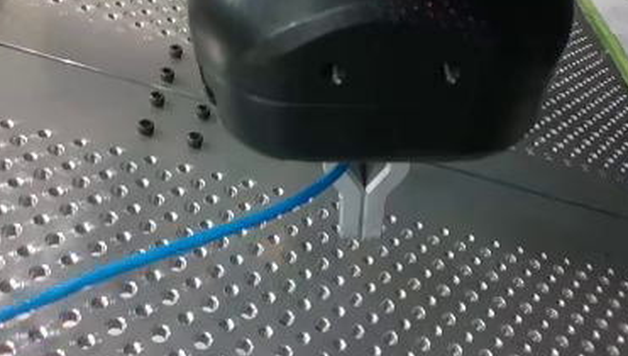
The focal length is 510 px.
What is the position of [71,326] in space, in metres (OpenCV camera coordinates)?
(-0.109, 0.067, 0.232)

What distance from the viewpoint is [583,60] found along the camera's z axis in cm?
66.9

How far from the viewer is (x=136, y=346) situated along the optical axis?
0.769ft

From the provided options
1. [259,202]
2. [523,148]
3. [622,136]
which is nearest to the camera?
[259,202]

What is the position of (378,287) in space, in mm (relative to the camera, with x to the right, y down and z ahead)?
(38, 65, 302)

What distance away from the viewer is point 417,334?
28.7 centimetres

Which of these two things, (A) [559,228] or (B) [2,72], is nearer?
(B) [2,72]

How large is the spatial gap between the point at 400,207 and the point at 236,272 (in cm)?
13.3

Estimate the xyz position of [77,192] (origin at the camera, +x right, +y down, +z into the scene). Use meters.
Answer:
(-0.128, 0.008, 0.282)

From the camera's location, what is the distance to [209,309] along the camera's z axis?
0.259 meters

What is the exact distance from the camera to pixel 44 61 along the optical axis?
13.55 inches

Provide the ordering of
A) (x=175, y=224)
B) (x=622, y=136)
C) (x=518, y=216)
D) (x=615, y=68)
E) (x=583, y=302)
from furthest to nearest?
1. (x=615, y=68)
2. (x=622, y=136)
3. (x=518, y=216)
4. (x=583, y=302)
5. (x=175, y=224)

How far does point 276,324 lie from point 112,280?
0.276ft

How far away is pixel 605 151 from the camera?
0.515 m

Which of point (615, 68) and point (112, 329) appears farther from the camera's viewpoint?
point (615, 68)

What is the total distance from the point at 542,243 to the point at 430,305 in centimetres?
13.0

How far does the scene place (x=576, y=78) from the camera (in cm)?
62.0

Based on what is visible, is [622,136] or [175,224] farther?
[622,136]

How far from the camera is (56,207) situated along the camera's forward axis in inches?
10.68

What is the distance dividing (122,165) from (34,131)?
0.052 metres

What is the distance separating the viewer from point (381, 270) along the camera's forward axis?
312 millimetres

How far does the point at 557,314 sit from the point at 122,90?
32.4 centimetres

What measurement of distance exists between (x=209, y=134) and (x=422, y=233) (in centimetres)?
15.8
